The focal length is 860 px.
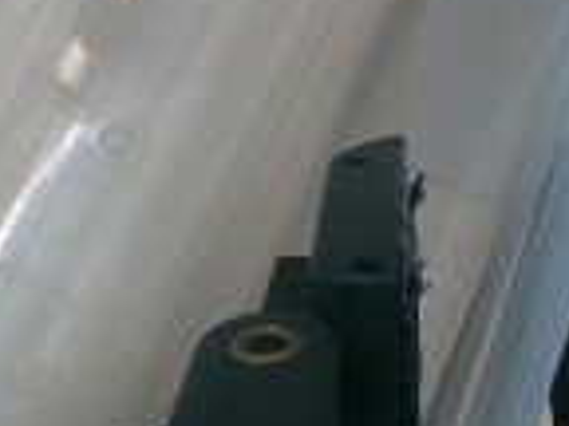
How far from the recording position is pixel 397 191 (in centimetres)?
9.6

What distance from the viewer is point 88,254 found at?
0.567 ft

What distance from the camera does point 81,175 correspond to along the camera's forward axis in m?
0.18

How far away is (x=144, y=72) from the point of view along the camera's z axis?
183 mm

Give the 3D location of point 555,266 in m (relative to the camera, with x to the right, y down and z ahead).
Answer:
(0.025, 0.005, 0.076)

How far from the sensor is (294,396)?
0.228 ft

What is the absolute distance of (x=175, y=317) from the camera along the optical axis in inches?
6.64

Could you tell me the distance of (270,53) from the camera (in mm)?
183

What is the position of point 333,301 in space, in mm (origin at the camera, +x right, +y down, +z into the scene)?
(5, 8, 81)

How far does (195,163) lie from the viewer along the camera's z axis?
177 millimetres

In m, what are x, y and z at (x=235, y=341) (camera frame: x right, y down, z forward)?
(-0.004, 0.012, 0.078)

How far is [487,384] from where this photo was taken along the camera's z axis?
79 mm
